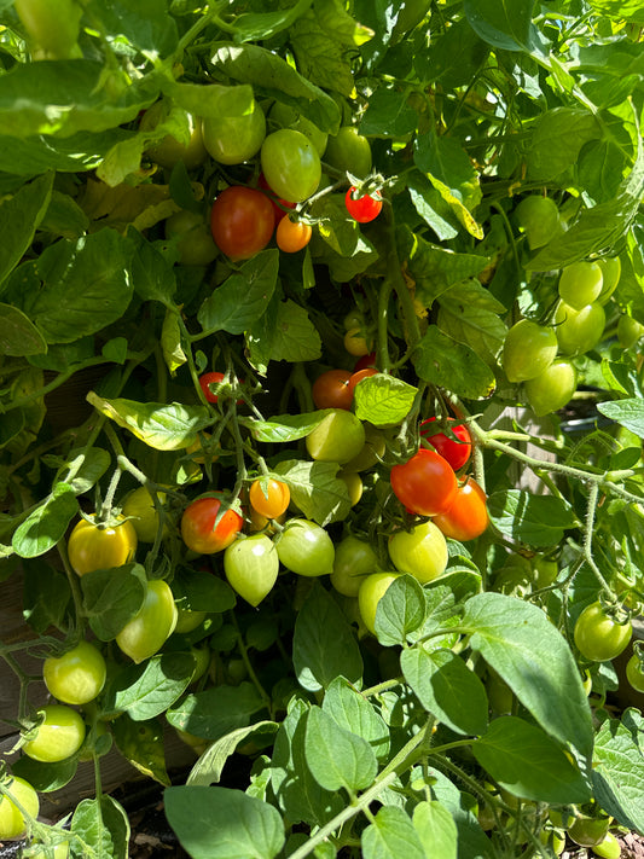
Operator: Estimate how far from the lens the cherry tomato at column 150, row 622 is.
Robot: 431 mm
Operator: How far away does the ripe red tomato at column 242, row 221 sit from the point where this was shot?
Robot: 443 mm
Operator: Range to the green leaf at column 532, row 663?
Robot: 389 mm
Operator: What's the distance from my viewpoint to pixel column 439, row 476?
Robot: 441 mm
